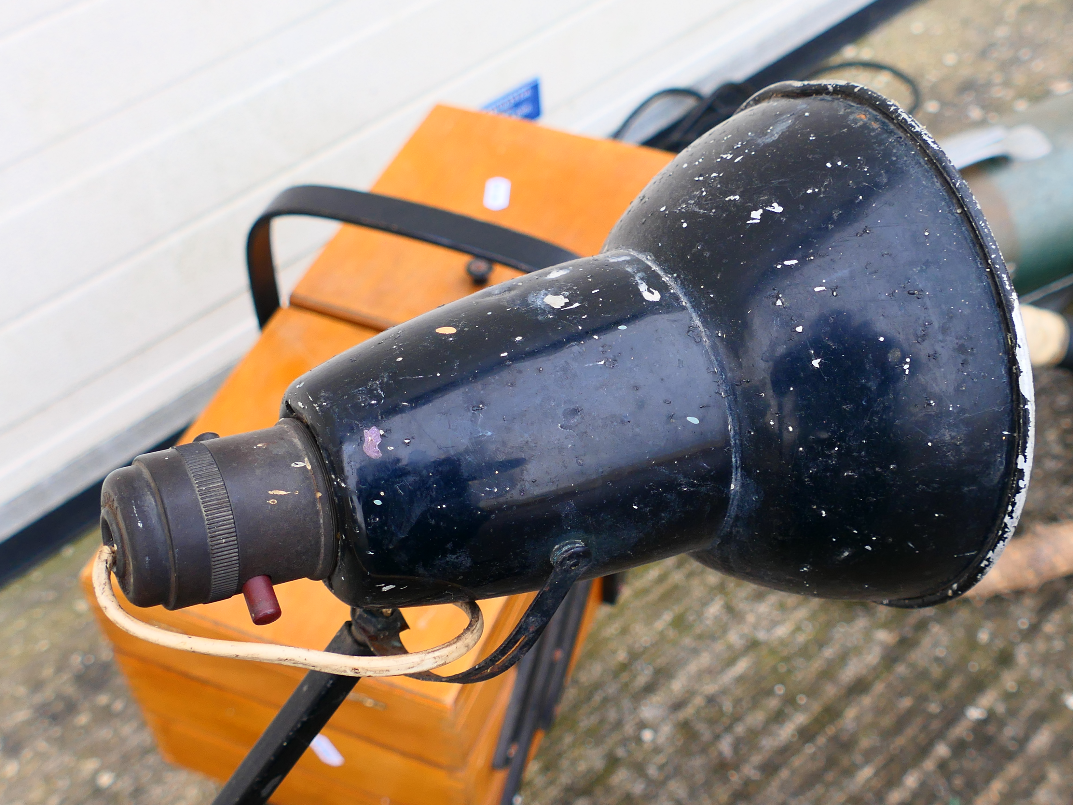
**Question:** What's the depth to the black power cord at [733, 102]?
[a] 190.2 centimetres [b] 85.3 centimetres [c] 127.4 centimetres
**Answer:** b

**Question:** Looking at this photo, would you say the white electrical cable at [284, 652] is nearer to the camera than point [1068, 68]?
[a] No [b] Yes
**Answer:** b

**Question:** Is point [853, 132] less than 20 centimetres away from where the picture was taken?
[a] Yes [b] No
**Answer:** b

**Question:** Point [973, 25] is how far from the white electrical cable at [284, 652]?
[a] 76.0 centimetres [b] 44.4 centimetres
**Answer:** a

